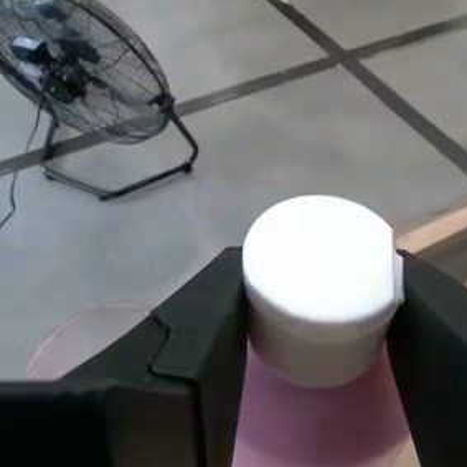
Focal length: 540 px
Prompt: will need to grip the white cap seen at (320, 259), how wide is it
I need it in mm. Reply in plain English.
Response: roughly 24 mm

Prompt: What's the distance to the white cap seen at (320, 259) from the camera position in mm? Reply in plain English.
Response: 86 mm from the camera.

